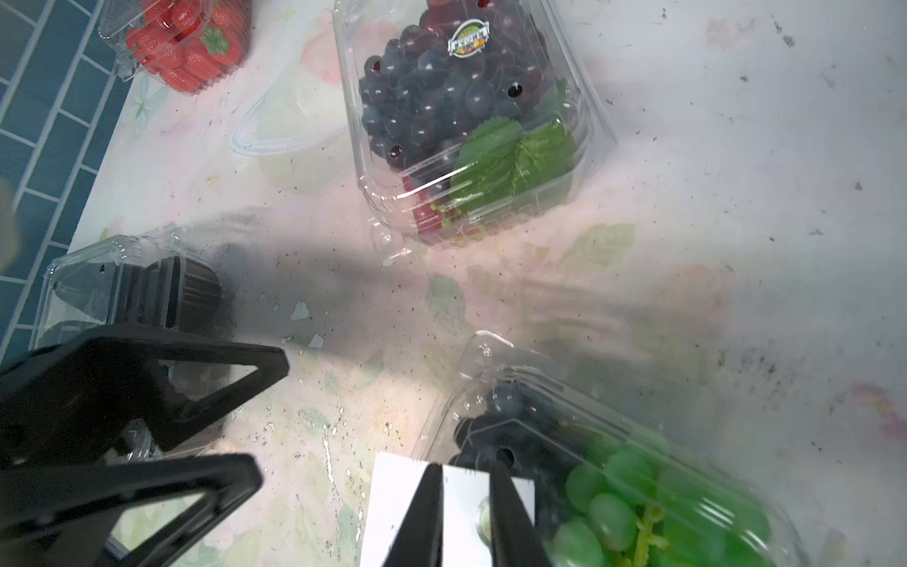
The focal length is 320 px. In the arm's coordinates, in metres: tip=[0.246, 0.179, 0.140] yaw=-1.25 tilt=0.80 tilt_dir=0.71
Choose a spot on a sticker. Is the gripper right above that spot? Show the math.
Sticker: at (467, 42)
Where the gripper would land: (508, 441)
Offset right in the picture: about -0.011 m
Offset up in the picture: about 0.207 m
Picture right, in the arm's axes = (cos(yaw), sin(yaw)) = (cos(-1.25), sin(-1.25)) = (0.315, -0.949)
Picture up, in the arm's axes = (-sin(yaw), cos(yaw)) = (0.949, 0.315)
Move = offset right * picture right + offset up * picture up = -0.011 * (0.315, -0.949) + 0.207 * (0.949, 0.315) = (0.193, 0.076) m
Goal = tip + move = (0.246, 0.179) + (0.193, 0.076) = (0.439, 0.255) m
Distance to move = sqrt(0.193^2 + 0.076^2) = 0.207 m
Lined up (within 0.02 m)? 0.207 >= 0.02, so no
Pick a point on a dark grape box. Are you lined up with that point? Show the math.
Dark grape box: at (480, 128)
Where the gripper would land: (508, 441)
Offset right in the picture: about -0.005 m
Offset up in the picture: about 0.150 m
Picture right, in the arm's axes = (cos(yaw), sin(yaw)) = (cos(-1.25), sin(-1.25)) = (0.315, -0.949)
Picture up, in the arm's axes = (-sin(yaw), cos(yaw)) = (0.949, 0.315)
Move = offset right * picture right + offset up * picture up = -0.005 * (0.315, -0.949) + 0.150 * (0.949, 0.315) = (0.141, 0.052) m
Goal = tip + move = (0.246, 0.179) + (0.141, 0.052) = (0.387, 0.231) m
Distance to move = sqrt(0.141^2 + 0.052^2) = 0.150 m
Lined up (within 0.02 m)? 0.150 >= 0.02, so no
